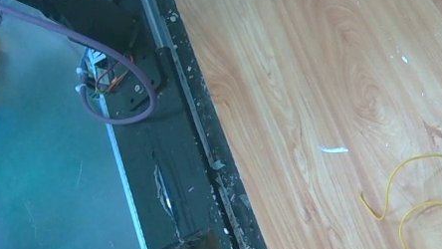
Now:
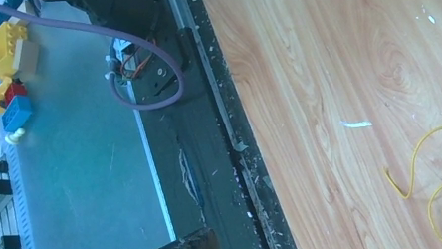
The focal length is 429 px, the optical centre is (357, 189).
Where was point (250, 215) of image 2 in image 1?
[226, 231]
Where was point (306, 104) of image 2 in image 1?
[285, 128]
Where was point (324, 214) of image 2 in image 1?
[300, 232]
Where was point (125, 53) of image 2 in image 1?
[99, 67]
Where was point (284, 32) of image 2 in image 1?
[265, 59]
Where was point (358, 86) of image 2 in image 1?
[336, 114]
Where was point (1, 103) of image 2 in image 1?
out of view
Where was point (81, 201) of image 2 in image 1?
[42, 213]
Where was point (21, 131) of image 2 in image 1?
out of view
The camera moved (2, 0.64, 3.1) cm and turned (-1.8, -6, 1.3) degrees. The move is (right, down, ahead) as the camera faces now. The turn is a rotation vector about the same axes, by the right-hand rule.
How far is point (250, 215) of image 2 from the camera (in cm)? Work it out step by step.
Same point in image 1: (226, 231)
Lens distortion: small
Corrected for the turn = (226, 231) rotated by (1.8, 6, -1.3) degrees = (275, 219)
Parallax in x = 275 - 250 = 25 px
Pixels from centre = 275 - 357 = -82 px
Depth = (focal length × move right - pixels from centre × move ahead) / parallax = (429 × 2 - (-82) × 3.1) / 25 = (858 - (-254.2)) / 25 = 1112.2 / 25 = 44.5 cm
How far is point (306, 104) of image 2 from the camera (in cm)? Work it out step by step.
Same point in image 1: (285, 128)
Lens distortion: small
Corrected for the turn = (285, 128) rotated by (1.8, 6, -1.3) degrees = (329, 116)
Parallax in x = 329 - 306 = 23 px
Pixels from centre = 329 - 357 = -28 px
Depth = (focal length × move right - pixels from centre × move ahead) / parallax = (429 × 2 - (-28) × 3.1) / 23 = (858 - (-86.8)) / 23 = 944.8 / 23 = 41.1 cm
